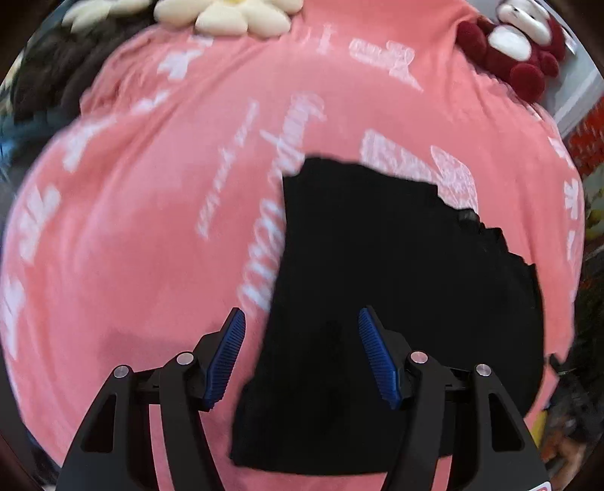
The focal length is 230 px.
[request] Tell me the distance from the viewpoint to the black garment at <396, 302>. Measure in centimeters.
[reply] ~17.8 centimeters
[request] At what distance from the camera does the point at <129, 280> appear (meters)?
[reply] ~0.151 meters
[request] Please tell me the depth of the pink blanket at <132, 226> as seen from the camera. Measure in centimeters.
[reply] ~17.0 centimeters
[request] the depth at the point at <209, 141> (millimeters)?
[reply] ~218 millimeters
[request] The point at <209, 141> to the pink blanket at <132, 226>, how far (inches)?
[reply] ~4.7 inches
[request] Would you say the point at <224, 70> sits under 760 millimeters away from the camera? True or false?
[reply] true
